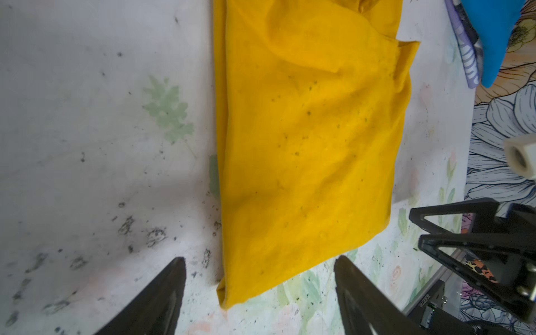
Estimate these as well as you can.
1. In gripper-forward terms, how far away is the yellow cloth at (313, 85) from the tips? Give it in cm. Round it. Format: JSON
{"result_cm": 8}
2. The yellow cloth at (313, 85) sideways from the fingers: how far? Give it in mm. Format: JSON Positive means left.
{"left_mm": -38}
